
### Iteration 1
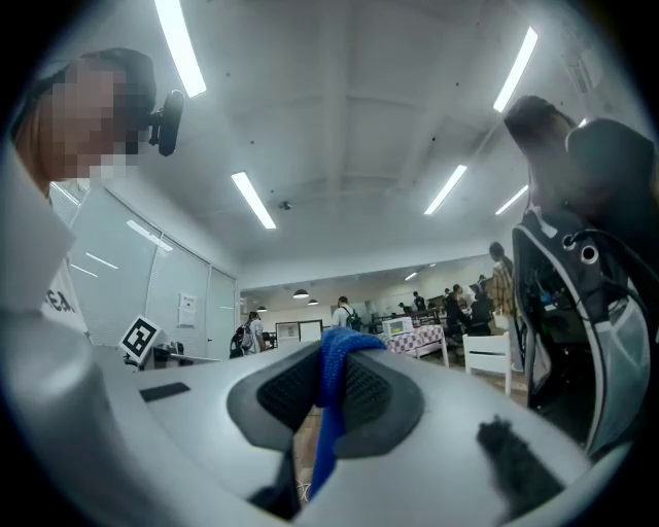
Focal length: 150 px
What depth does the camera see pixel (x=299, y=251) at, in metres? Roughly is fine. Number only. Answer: 3.7
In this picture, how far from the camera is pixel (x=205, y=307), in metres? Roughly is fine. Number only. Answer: 2.1
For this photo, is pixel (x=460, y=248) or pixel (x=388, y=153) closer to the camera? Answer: pixel (x=388, y=153)

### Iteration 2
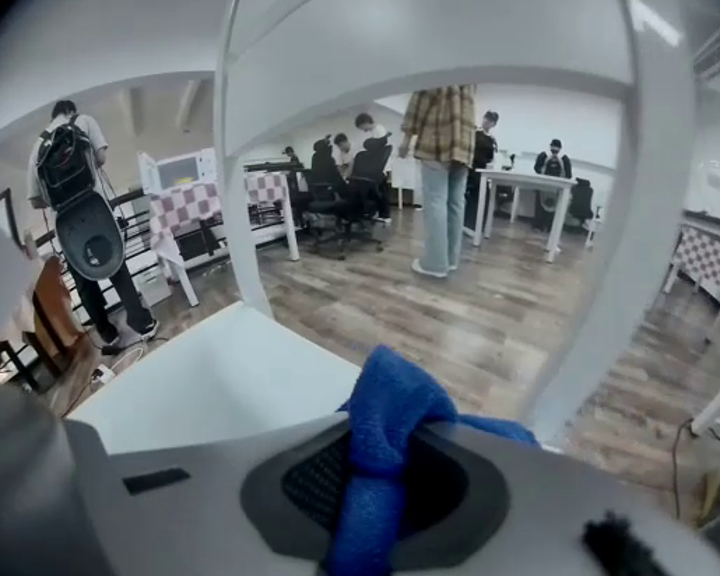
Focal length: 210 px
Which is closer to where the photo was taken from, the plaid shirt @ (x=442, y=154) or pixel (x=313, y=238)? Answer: plaid shirt @ (x=442, y=154)
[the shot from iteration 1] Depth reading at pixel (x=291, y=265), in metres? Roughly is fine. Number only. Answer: 3.5
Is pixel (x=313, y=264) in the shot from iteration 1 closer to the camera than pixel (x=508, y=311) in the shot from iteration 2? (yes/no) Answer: no

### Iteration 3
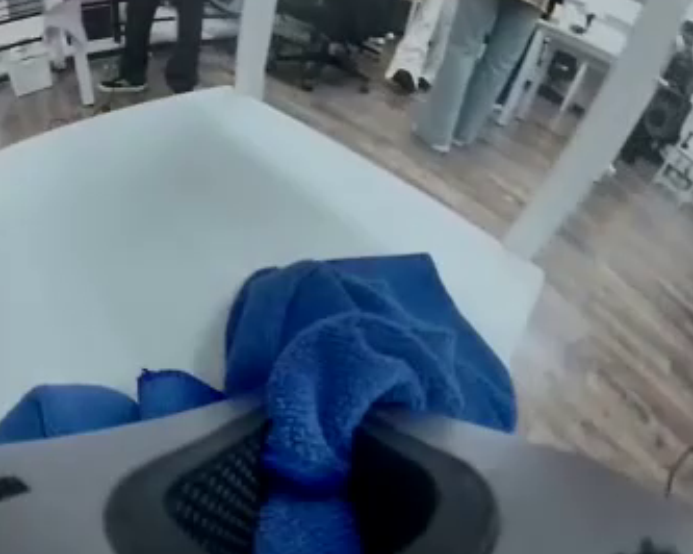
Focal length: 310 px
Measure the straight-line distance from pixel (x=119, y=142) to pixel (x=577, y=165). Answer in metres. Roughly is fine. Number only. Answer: 0.3
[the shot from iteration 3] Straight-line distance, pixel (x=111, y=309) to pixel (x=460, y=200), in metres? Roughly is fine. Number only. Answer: 1.2
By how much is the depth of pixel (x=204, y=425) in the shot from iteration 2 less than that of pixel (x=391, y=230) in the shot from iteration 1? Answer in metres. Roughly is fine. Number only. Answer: 3.8
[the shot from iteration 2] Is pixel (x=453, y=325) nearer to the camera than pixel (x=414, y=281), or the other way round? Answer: pixel (x=453, y=325)
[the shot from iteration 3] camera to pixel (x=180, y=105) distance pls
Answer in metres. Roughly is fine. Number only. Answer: 0.3
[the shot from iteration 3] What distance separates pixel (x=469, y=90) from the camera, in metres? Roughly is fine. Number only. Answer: 1.3
